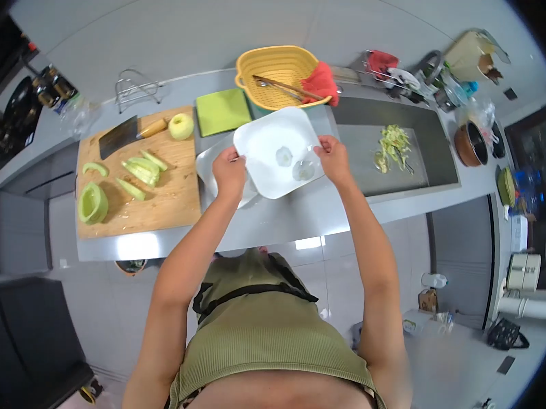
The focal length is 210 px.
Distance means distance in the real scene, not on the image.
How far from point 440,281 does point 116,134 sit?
2124 mm

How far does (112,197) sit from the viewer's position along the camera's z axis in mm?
474

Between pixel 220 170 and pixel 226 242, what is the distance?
0.752ft

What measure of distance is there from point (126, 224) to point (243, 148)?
0.40 meters

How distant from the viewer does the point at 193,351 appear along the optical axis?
0.20m

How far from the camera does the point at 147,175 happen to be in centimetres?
47.8

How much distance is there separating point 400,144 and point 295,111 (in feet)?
2.31

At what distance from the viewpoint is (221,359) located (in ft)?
0.60

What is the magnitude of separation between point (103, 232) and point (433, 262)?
205.6 cm

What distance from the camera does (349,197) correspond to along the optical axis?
0.39 metres

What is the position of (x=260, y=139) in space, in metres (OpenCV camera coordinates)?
(-0.026, -0.146, 0.454)

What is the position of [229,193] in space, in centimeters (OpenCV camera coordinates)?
(-7.7, -2.0, 36.3)

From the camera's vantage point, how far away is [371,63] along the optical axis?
546mm

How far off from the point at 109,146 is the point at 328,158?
64.5cm

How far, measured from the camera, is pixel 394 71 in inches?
20.16

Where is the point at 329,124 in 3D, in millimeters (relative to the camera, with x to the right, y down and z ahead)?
(178, -248, 605)

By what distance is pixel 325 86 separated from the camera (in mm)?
513

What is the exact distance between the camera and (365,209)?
37.7 cm
